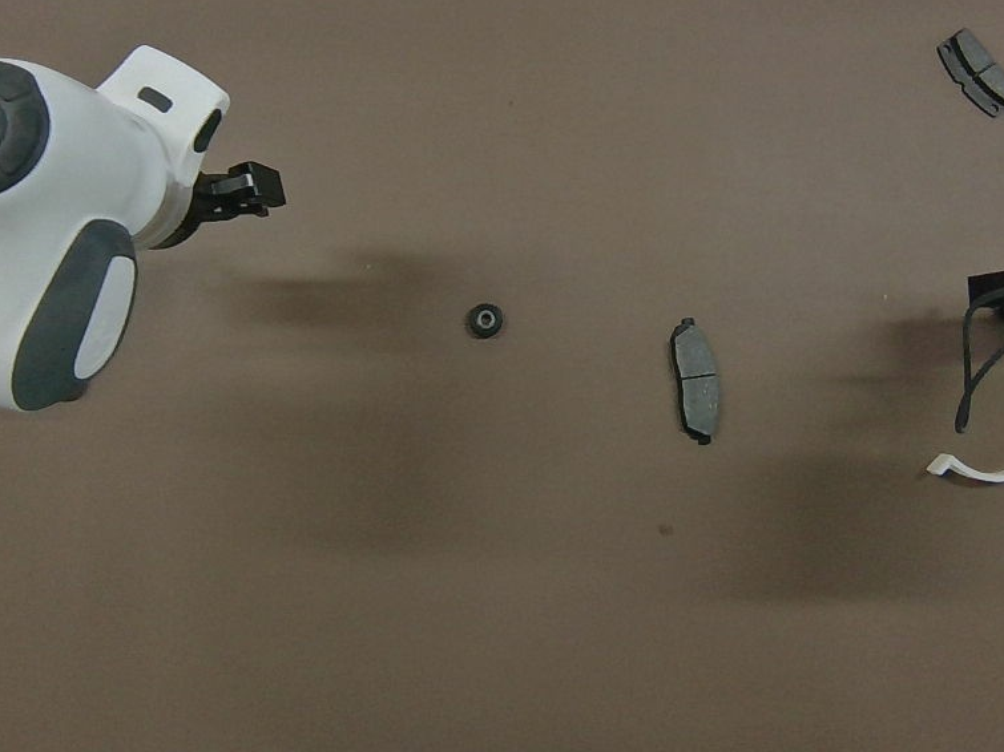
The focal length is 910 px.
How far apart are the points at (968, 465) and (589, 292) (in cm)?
38.8
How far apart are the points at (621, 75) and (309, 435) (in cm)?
46.3
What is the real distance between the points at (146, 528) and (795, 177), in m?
0.701
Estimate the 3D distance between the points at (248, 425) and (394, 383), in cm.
14.2
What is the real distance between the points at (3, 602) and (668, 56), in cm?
80.7
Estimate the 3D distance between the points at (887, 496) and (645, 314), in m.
0.283
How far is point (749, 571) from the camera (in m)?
0.847
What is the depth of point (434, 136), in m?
0.896
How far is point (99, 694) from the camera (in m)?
0.816
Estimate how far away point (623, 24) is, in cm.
92.1
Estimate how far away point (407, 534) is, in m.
0.847
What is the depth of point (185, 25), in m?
0.909
